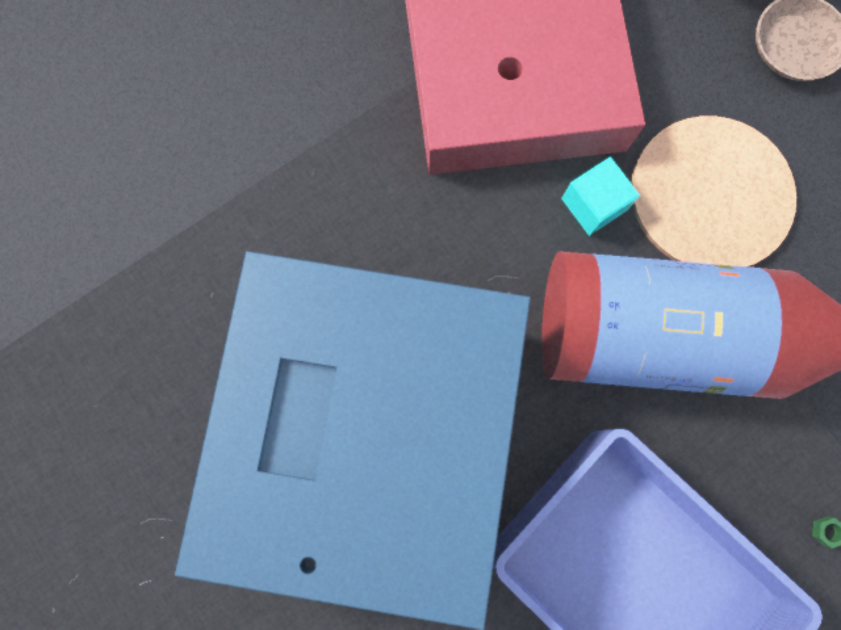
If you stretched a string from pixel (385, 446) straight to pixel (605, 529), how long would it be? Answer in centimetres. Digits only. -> 13.5
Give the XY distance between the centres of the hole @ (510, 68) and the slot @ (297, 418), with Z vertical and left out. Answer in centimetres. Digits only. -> 20.4
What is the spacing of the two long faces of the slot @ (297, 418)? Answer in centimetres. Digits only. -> 2.4
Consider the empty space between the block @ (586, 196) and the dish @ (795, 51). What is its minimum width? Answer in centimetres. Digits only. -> 11.3
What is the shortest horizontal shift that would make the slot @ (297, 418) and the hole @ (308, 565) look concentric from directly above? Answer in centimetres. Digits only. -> 5.7
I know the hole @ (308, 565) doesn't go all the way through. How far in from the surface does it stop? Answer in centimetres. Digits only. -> 1.1
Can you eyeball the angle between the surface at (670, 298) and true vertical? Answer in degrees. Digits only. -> 79
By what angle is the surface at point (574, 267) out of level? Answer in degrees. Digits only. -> 37
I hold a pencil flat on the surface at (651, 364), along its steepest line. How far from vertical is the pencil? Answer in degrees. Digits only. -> 42
